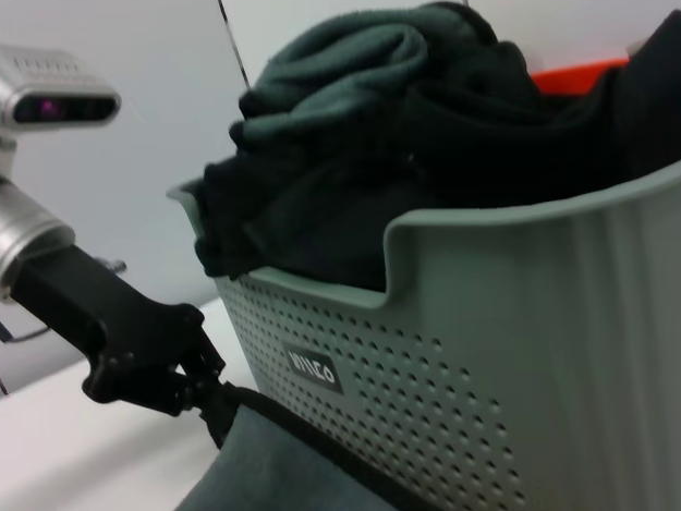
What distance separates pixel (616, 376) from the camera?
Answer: Roughly 20.8 cm.
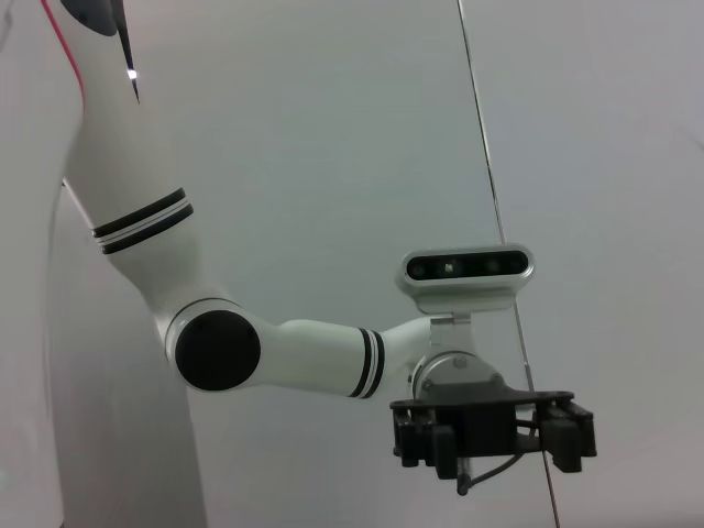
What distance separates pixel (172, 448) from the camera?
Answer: Roughly 74.6 cm.
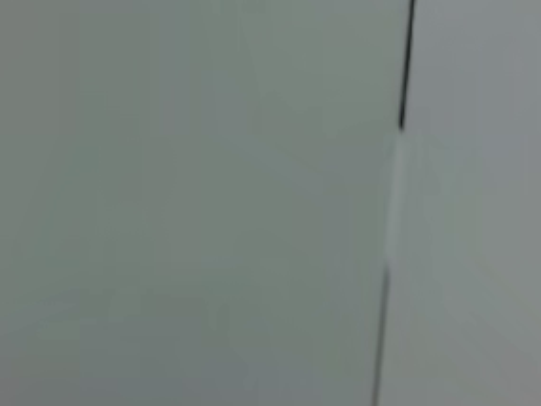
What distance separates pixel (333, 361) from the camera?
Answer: Roughly 74.9 cm.
